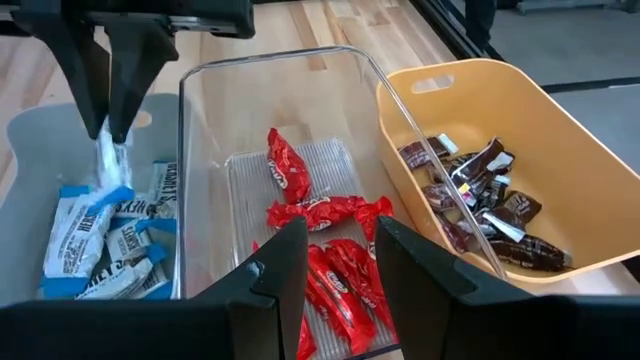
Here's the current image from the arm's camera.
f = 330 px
**How far apart are the spot at (163, 220) and the spot at (194, 48) in real space, point to point in centimetres?**
About 29.9cm.

**Report the depth value at the spot at (552, 149). (in centimetres)**
About 27.7cm.

**Please tell me the depth of the spot at (346, 122) as seen from the camera. (in centimetres)**
About 36.7cm.

**Quick one: how much further out is the spot at (163, 220) than the spot at (444, 307) in centimetres?**
About 19.4cm.

**what depth is the spot at (194, 48) at
(in centimetres)**
About 45.6cm.

**How far is the spot at (40, 212) from where the picture was taken in centimetres?**
About 26.2cm.

